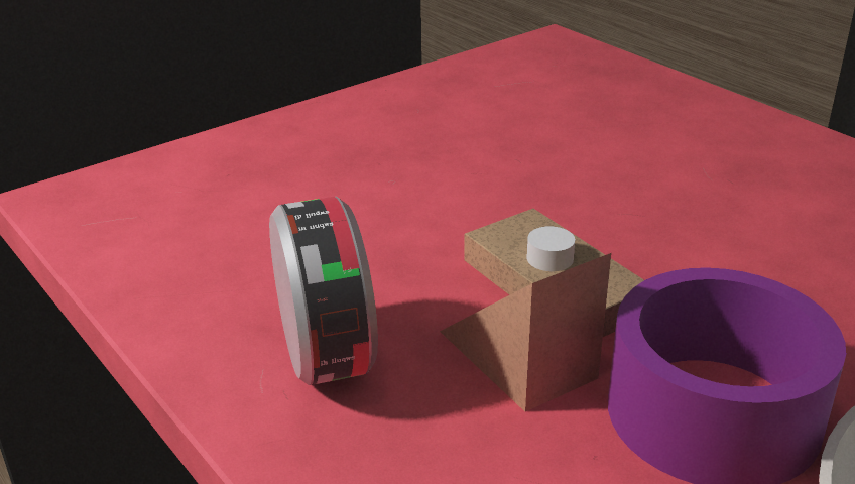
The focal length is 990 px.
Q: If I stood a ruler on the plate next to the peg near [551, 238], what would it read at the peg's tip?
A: About 0.013 m
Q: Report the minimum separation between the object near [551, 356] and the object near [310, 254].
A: About 0.043 m
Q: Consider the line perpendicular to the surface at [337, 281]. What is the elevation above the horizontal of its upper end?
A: About 39°
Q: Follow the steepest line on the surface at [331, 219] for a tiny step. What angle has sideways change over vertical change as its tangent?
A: About 81°
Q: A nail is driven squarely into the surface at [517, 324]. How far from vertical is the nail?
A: About 90°
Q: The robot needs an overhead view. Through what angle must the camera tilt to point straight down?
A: About 58°
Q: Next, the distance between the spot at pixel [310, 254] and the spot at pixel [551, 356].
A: About 0.118 m
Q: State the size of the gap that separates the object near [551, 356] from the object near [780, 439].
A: About 0.007 m
